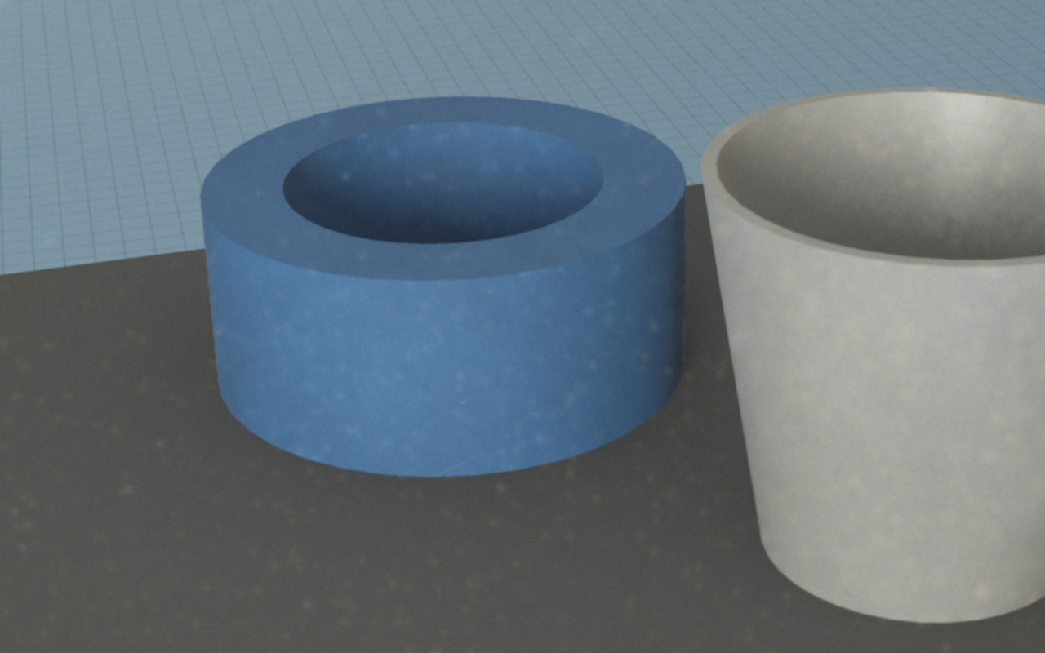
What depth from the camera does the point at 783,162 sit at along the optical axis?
1.427ft

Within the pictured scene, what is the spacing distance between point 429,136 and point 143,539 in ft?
0.458

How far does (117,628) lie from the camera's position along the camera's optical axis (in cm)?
41.4

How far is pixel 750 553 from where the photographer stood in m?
0.434

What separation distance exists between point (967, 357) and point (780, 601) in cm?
7.3

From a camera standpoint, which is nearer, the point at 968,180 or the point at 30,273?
the point at 968,180

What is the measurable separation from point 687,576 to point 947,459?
0.066m

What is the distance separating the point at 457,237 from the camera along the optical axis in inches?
21.37

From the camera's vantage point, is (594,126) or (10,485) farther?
(594,126)

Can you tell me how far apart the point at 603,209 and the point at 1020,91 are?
7.162 ft

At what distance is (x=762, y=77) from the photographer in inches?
103.37

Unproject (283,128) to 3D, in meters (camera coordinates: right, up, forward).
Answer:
(-0.060, 0.050, 0.528)

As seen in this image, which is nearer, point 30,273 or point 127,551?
point 127,551

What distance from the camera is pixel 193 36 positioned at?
2.828 metres

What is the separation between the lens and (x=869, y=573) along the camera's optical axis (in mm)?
406

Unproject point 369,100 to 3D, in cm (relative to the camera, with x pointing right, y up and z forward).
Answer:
(-18.9, 27.9, 258.3)

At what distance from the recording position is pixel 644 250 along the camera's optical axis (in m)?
0.466

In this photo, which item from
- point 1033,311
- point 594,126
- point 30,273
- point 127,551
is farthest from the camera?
point 30,273

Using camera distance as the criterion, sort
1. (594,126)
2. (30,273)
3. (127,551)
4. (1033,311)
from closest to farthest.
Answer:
(1033,311) → (127,551) → (594,126) → (30,273)

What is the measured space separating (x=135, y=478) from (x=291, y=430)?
36 mm

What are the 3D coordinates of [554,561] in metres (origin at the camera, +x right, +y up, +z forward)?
(0.007, -0.049, 0.433)

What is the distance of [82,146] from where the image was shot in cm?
246.5

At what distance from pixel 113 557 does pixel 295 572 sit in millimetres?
39
